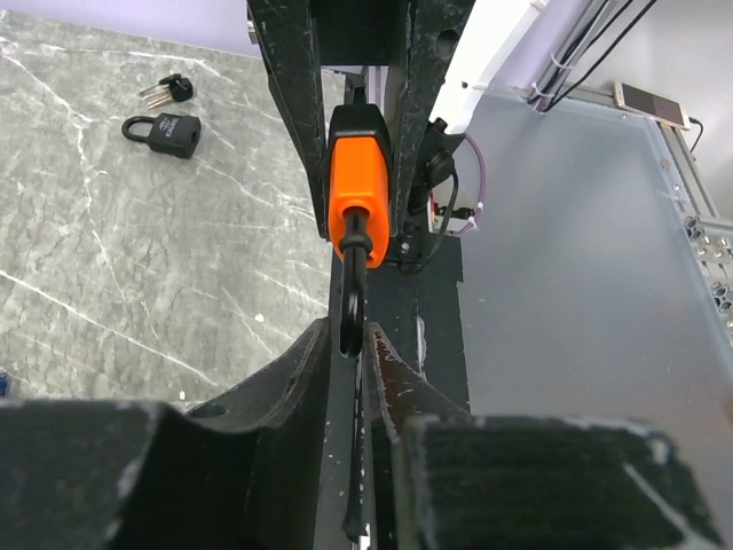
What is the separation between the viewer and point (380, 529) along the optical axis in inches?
2.44

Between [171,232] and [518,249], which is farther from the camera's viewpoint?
[518,249]

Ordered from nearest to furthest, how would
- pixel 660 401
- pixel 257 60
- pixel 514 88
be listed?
pixel 660 401 → pixel 257 60 → pixel 514 88

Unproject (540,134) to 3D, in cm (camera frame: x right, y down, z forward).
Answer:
(28.3, -23.2, 72.2)

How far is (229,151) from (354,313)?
512 mm

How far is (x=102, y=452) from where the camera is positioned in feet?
0.106

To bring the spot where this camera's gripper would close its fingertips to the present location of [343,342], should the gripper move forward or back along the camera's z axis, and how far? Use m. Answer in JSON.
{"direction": "back", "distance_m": 0.021}

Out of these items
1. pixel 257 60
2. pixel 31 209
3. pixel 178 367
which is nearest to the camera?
pixel 178 367

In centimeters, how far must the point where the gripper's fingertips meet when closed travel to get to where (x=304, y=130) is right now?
7.2

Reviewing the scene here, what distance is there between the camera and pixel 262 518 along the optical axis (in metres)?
0.066

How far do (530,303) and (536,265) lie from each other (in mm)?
60

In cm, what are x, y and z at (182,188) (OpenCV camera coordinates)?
(-21.9, -10.7, 53.6)

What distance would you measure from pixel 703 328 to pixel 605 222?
0.621 feet

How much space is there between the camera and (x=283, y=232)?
1.756 ft

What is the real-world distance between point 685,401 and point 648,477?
0.633m

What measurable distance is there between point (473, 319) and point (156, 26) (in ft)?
2.098

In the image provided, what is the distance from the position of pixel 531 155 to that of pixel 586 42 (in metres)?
0.181

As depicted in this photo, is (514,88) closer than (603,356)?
No

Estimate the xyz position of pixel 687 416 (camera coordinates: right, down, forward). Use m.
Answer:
(0.380, 0.163, 0.522)

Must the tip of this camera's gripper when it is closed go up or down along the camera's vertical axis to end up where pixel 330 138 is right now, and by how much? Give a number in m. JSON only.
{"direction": "up", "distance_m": 0.066}

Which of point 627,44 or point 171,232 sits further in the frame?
point 627,44

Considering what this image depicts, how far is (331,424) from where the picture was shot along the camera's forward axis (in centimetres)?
44.3

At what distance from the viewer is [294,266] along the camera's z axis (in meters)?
0.516

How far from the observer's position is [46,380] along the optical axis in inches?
15.98

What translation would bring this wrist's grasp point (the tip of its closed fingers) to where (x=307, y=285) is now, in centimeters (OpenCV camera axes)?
(-5.9, -0.9, 35.7)

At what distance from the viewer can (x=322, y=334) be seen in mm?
127

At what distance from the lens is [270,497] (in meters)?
0.062
